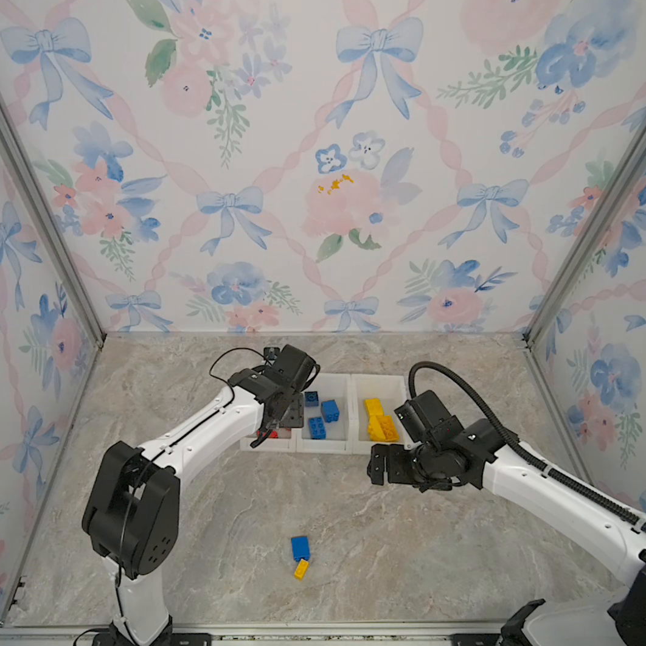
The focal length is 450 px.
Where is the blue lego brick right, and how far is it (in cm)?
(330, 408), 105.2 cm
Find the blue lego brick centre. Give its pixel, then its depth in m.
(302, 548), 0.870 m
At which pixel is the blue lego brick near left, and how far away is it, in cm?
(318, 431), 101.8 cm
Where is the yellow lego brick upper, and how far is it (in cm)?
(375, 408), 106.0 cm
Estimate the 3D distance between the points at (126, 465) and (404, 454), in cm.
45.0
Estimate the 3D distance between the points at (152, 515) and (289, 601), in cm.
45.0
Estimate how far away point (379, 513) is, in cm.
92.2
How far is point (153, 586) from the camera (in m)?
0.581
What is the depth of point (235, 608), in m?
0.809
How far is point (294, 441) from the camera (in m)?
0.969
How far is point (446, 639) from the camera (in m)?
0.786
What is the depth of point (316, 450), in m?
0.994
